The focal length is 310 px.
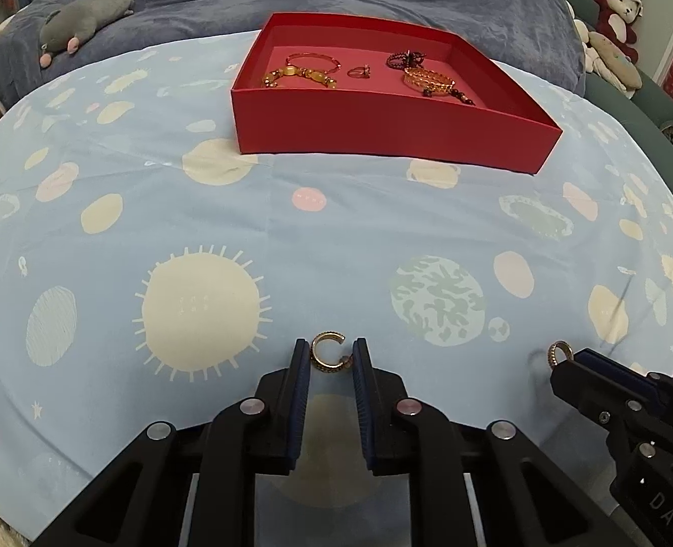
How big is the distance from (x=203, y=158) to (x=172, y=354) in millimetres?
132

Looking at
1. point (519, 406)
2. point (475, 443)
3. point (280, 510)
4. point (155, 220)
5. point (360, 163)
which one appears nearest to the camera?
point (475, 443)

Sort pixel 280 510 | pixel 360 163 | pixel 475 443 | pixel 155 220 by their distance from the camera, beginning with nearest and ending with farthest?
pixel 475 443
pixel 280 510
pixel 155 220
pixel 360 163

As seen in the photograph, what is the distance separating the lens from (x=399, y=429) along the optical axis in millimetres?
75

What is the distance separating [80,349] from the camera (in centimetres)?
11.3

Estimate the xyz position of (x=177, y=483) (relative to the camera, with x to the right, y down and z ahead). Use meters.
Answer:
(-0.040, 0.054, 0.059)

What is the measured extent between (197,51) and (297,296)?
1.257ft

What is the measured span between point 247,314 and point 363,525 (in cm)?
10.5

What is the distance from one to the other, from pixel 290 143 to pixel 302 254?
8.2cm

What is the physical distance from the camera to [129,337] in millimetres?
122

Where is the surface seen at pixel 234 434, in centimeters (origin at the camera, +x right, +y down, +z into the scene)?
(-2.5, 4.1, 6.8)

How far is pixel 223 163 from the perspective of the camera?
185 mm

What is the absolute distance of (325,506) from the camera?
0.317ft

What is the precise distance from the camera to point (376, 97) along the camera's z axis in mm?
160

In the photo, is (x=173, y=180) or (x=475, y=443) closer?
(x=475, y=443)

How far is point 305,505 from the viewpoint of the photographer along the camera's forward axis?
3.78 inches

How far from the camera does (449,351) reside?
0.135 metres

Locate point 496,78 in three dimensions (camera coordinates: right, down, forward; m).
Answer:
(0.167, -0.200, 0.244)

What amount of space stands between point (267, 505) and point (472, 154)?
0.796ft

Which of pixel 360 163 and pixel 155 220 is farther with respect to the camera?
pixel 360 163

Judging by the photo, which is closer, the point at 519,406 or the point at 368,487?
the point at 368,487

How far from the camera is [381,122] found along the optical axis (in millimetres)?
176

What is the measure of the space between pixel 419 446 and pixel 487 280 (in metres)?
0.119
